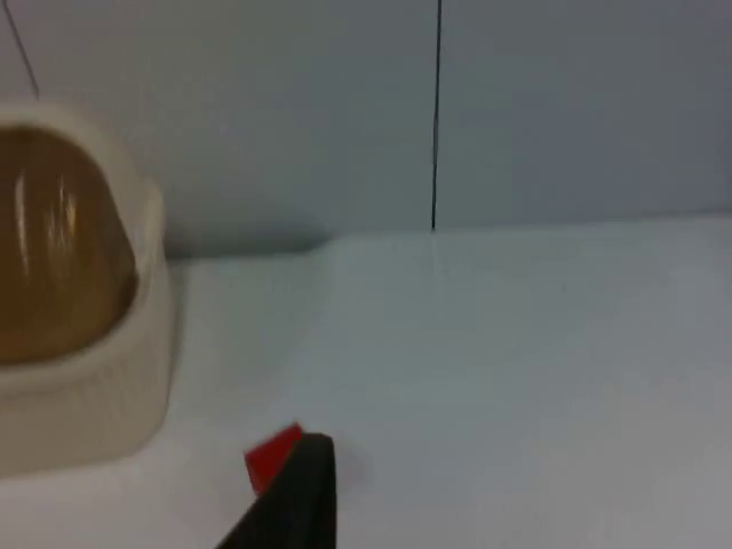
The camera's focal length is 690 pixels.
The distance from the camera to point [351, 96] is 70 centimeters.
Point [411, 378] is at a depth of 63 centimeters.
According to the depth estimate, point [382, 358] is 65 centimeters from the camera.
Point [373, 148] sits 75 centimeters from the camera.
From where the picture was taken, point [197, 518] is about 53 centimeters away.
